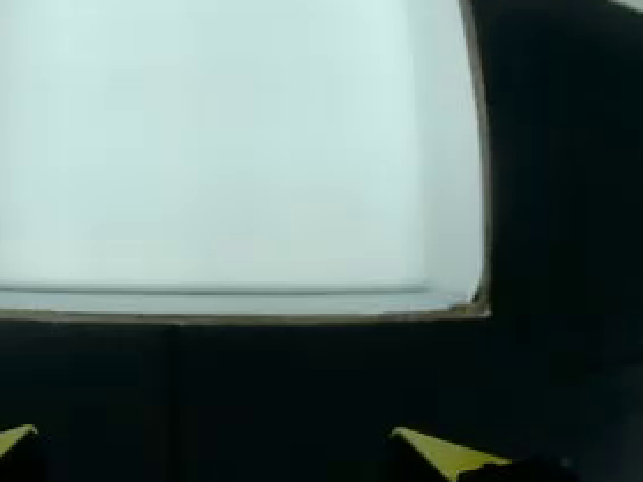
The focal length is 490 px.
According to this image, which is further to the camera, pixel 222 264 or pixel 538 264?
pixel 538 264

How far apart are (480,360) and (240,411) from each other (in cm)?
20.0

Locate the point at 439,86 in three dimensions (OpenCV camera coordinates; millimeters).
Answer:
(87, -109, 331)

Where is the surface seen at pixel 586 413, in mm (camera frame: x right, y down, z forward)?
(272, 164, 412)

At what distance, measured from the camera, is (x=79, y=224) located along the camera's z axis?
32.2 cm

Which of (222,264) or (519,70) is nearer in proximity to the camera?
(222,264)

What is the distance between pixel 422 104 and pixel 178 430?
310 millimetres

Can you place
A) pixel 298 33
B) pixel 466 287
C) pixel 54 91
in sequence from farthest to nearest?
pixel 298 33, pixel 54 91, pixel 466 287

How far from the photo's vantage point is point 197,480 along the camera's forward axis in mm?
336

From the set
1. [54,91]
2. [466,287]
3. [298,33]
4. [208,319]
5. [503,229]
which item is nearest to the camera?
[208,319]

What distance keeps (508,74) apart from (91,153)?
359 mm

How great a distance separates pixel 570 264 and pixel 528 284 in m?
0.053

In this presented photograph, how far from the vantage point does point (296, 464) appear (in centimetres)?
35.2

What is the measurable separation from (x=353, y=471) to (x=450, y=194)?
22.5cm

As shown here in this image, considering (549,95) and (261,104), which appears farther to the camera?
(549,95)

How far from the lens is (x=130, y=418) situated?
327 mm

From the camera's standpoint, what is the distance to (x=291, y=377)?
353 millimetres

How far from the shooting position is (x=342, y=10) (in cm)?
37.1

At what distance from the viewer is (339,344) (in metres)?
0.361

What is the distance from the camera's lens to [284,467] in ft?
1.150

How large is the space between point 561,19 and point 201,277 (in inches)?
16.91

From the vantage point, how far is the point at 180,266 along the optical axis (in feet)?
1.106

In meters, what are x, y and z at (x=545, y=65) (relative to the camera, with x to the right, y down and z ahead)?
(0.221, -0.163, 0.411)
